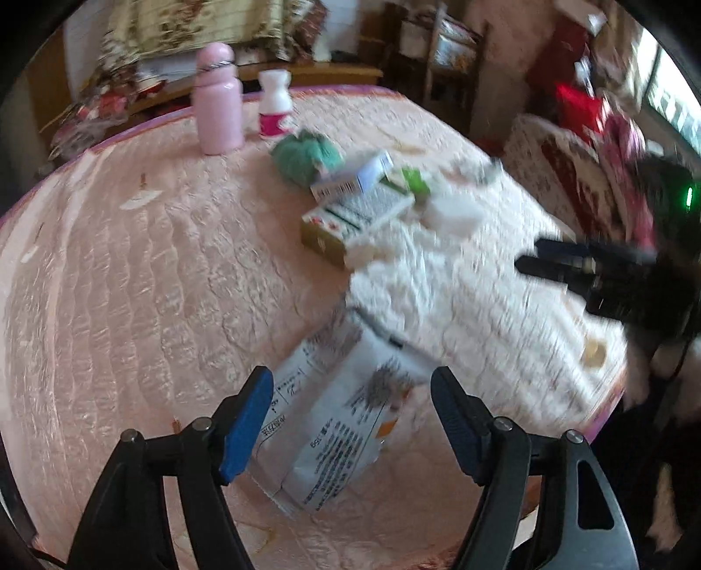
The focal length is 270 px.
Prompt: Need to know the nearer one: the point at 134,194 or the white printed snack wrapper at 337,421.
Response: The white printed snack wrapper at 337,421

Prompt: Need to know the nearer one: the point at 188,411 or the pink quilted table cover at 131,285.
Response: The point at 188,411

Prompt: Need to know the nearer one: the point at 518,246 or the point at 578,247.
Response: The point at 578,247

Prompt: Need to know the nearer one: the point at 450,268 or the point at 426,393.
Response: The point at 426,393

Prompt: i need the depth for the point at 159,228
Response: 8.9 inches

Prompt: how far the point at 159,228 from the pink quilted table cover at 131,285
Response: 2.9 inches

